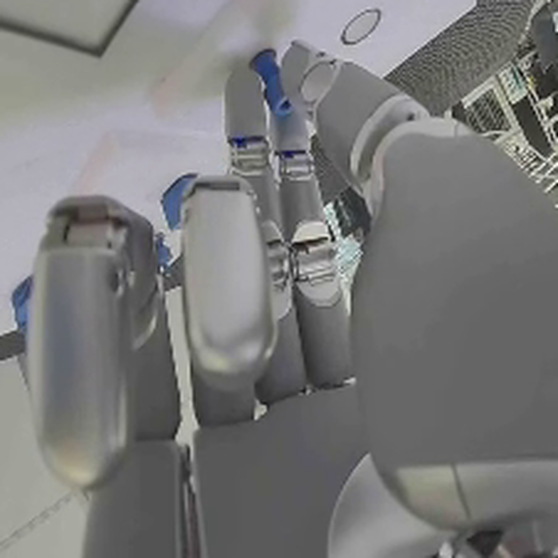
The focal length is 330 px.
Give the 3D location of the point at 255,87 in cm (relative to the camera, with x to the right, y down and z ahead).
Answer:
(-1.1, -6.0, 12.4)

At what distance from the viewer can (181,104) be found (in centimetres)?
12.9

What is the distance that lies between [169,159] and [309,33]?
85 mm

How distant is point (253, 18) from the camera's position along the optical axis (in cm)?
10.4

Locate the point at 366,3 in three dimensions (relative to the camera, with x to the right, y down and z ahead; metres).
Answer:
(0.036, -0.100, 0.124)

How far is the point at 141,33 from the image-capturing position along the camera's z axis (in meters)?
0.088

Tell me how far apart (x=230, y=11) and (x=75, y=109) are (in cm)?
6.0

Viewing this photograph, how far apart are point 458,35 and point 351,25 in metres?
0.149

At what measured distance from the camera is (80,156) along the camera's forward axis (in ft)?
0.397

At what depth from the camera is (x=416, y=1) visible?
13.9cm

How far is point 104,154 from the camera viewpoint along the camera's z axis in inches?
5.07

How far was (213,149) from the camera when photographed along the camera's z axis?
177mm

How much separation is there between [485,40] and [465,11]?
0.404 feet

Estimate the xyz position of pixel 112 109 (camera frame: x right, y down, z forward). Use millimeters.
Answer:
(-63, -45, 109)

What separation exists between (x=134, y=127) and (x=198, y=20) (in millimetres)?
48

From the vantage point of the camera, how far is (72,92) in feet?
0.302

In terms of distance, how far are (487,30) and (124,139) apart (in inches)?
12.57

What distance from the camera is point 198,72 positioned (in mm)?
117
